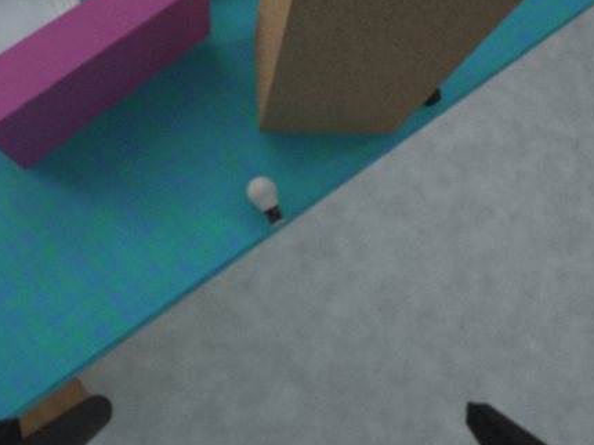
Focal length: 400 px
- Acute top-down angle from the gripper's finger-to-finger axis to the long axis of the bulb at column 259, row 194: 64 degrees
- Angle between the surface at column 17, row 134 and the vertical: 0 degrees
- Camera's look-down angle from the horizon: 72 degrees
